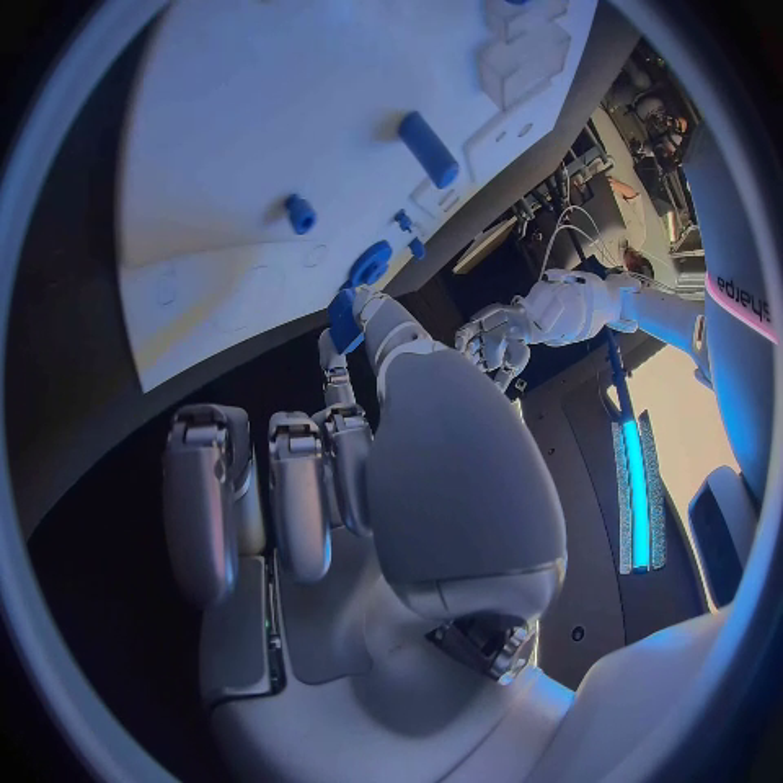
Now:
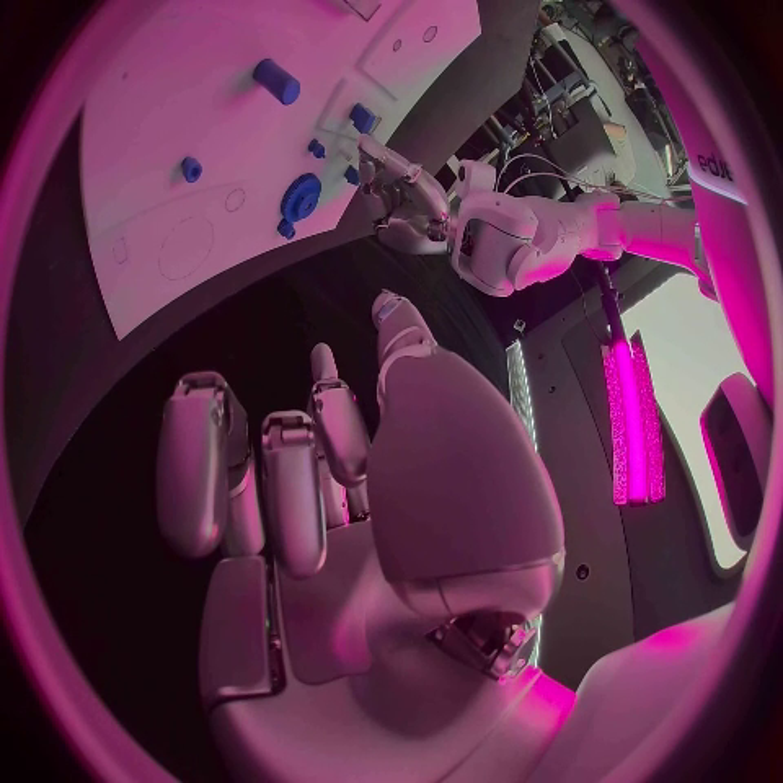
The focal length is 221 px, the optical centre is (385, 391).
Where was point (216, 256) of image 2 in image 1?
[275, 312]
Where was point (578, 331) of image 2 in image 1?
[578, 395]
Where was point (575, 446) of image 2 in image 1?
[573, 508]
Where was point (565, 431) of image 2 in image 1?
[563, 494]
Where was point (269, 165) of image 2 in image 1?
[358, 226]
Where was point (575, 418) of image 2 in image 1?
[573, 481]
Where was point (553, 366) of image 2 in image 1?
[553, 428]
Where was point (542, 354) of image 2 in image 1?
[542, 415]
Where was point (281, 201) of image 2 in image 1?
[353, 264]
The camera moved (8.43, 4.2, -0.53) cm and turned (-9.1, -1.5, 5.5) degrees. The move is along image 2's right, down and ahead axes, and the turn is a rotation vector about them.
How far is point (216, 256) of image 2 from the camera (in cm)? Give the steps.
Match in image 1: (275, 312)
Lens distortion: too large to triangulate
Depth by eye ≈ 18.9 cm
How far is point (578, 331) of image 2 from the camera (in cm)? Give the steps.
Match in image 1: (578, 395)
Lens distortion: too large to triangulate
Depth by eye ≈ 172.6 cm
